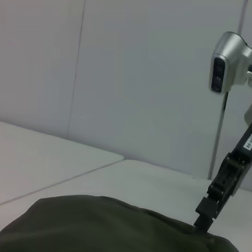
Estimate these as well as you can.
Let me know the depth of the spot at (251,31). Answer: 0.851m
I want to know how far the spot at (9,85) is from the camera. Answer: 1.137m
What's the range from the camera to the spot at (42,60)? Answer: 1.083m
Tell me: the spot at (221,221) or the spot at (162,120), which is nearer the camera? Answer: The spot at (221,221)
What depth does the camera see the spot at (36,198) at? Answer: 0.658m
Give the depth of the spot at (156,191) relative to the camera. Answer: 0.784m
